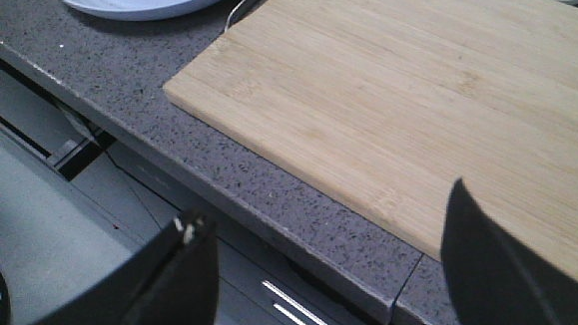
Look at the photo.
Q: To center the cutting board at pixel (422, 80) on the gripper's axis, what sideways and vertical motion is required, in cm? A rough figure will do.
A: right 7 cm; down 4 cm
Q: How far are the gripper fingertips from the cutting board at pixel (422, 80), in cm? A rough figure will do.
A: 25 cm
